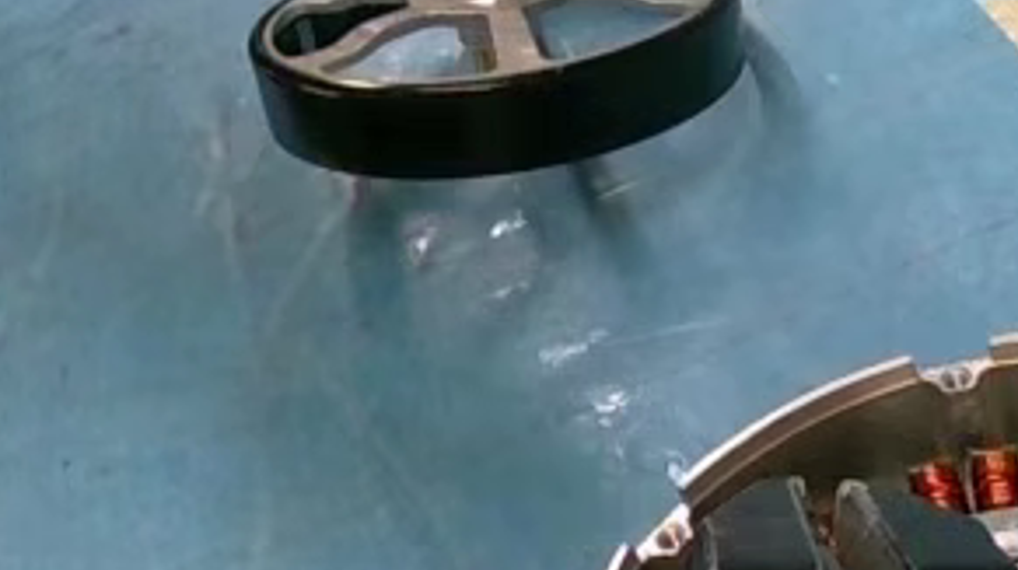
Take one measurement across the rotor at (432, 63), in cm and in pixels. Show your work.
Actual size ≈ 7.7 cm
Edges: (261, 88), (739, 19)
Apparent size = √((739 − 261)² + (88 − 19)²) = 483 px
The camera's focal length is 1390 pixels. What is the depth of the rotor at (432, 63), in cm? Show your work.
Depth = focal length × actual size ÷ apparent size = 1390 × 7.7 ÷ 483 = 22.2 cm
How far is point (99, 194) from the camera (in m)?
0.28
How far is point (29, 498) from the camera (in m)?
0.22
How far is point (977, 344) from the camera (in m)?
0.19
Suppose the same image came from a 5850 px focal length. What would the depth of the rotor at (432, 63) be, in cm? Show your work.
Depth = focal length × actual size ÷ apparent size = 5850 × 7.7 ÷ 483 = 93.3 cm
